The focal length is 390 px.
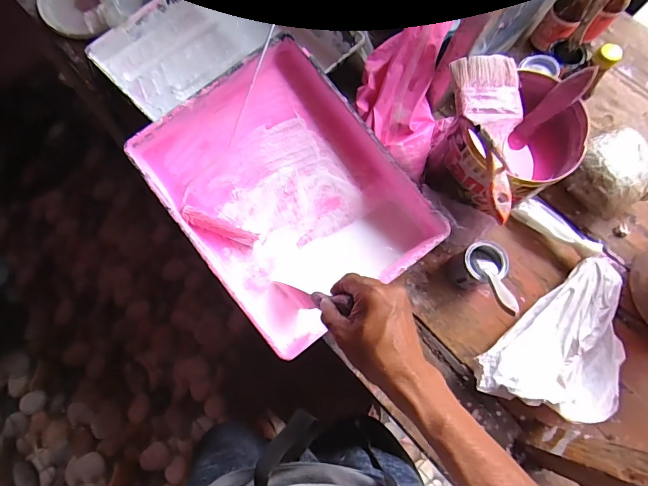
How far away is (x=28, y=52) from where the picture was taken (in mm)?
1328

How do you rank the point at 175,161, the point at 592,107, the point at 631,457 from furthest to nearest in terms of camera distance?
the point at 592,107
the point at 175,161
the point at 631,457

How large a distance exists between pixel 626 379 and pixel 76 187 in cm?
158.4

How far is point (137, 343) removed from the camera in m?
1.23

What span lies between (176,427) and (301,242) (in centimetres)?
94.6

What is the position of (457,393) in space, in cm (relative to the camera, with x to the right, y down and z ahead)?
(17.9, 20.6, 55.2)

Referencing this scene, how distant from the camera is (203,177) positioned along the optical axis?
52.8 cm

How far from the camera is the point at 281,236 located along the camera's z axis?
0.54 meters

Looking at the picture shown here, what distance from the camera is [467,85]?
0.47 metres

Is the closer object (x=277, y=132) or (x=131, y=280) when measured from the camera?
(x=277, y=132)

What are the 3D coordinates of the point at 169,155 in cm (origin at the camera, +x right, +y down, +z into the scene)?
(-22.0, -12.4, 53.0)

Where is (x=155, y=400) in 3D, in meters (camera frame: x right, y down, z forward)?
(-0.535, 0.499, 1.184)

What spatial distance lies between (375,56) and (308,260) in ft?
1.03

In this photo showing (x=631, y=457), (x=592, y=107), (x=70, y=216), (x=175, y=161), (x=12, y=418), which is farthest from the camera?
(x=70, y=216)

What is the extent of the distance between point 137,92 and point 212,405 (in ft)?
3.16

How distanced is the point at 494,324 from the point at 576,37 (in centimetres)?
45.6

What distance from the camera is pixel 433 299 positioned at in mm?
589

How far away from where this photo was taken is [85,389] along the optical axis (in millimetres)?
1183

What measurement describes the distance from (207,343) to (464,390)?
0.90 metres

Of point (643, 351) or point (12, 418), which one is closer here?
point (643, 351)

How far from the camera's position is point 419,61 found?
0.58m

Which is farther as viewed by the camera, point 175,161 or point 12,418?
point 12,418

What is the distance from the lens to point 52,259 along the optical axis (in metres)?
1.30
